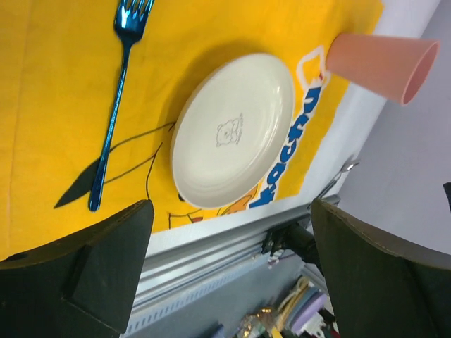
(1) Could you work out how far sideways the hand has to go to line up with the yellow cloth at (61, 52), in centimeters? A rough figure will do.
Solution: Probably 12 cm to the left.
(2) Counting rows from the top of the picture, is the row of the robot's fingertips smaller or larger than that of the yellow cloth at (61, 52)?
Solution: The row number is larger for the robot's fingertips.
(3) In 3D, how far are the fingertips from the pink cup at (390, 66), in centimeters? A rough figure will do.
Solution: 34 cm away.
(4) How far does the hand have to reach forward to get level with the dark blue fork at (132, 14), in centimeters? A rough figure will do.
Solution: 14 cm forward.
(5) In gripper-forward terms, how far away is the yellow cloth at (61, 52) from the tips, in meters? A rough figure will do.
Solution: I'd say 0.10 m.
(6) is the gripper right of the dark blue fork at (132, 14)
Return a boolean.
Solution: True
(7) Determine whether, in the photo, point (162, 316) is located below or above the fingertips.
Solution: Point (162, 316) appears below the fingertips in the photo.
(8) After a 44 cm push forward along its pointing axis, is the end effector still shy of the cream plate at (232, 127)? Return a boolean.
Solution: False
